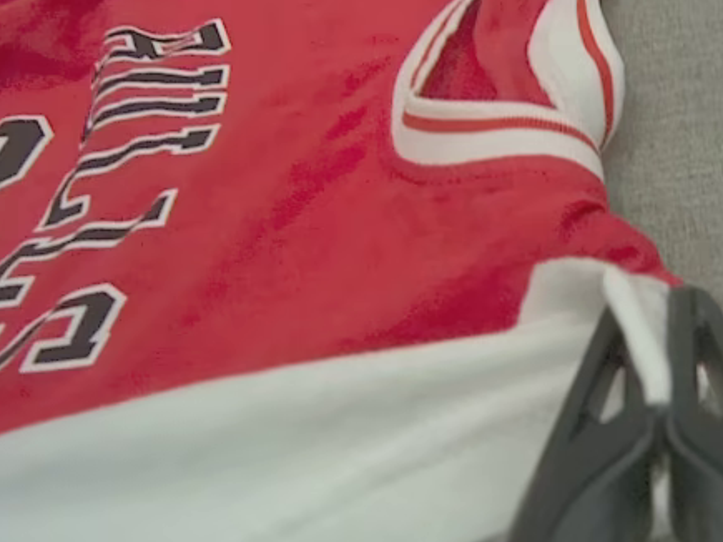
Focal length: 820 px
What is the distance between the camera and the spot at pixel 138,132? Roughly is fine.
27 cm

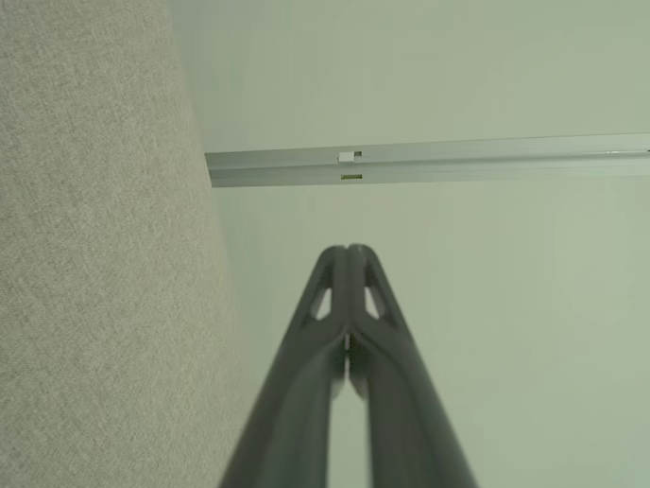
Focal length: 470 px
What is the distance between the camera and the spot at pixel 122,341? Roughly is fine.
26 cm

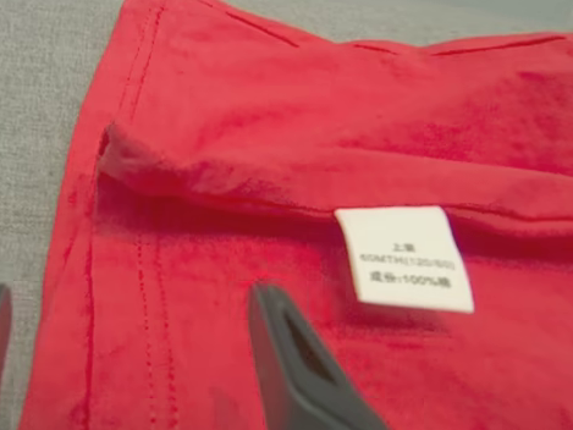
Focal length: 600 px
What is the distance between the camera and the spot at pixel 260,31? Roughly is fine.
25 cm

